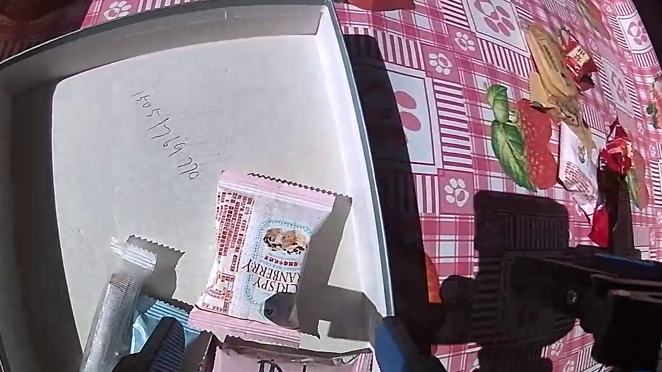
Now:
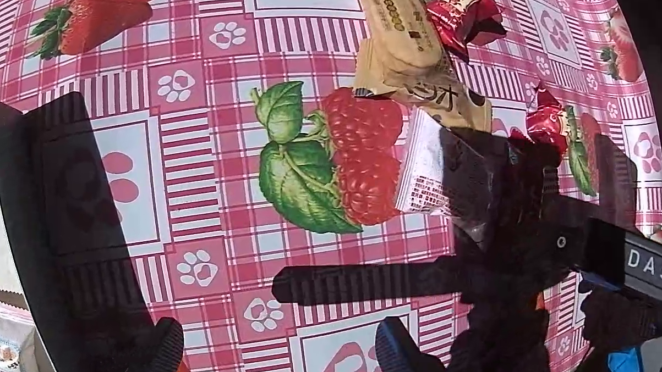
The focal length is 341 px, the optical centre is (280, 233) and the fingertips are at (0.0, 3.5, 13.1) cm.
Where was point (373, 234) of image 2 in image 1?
[541, 195]
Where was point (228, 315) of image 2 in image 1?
[470, 233]
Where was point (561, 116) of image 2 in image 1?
[627, 145]
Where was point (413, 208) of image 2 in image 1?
[566, 180]
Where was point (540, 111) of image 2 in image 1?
[616, 140]
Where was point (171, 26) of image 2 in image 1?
[429, 21]
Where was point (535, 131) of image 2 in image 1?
[613, 152]
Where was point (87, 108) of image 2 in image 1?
[381, 52]
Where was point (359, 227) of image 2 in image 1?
[535, 189]
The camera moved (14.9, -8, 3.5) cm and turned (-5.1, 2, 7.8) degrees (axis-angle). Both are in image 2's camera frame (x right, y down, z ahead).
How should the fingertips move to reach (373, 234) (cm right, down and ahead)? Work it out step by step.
Same point in image 1: (541, 195)
Lens distortion: too large to triangulate
Depth ~ 18.7 cm
Right of the camera ~ 5.3 cm
Down from the camera ~ 0.0 cm
From the fingertips = (right, down, depth) - fingertips = (5.3, 0.0, 18.7) - (0.0, 3.5, 13.1) = (5.3, -3.5, 5.6) cm
Between the fingers? no
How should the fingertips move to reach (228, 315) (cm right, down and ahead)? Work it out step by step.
Same point in image 1: (470, 233)
Lens distortion: too large to triangulate
Depth ~ 17.6 cm
Right of the camera ~ -2.8 cm
Down from the camera ~ 4.4 cm
From the fingertips = (right, down, depth) - fingertips = (-2.8, 4.4, 17.6) - (0.0, 3.5, 13.1) = (-2.8, 0.9, 4.5) cm
Between the fingers? no
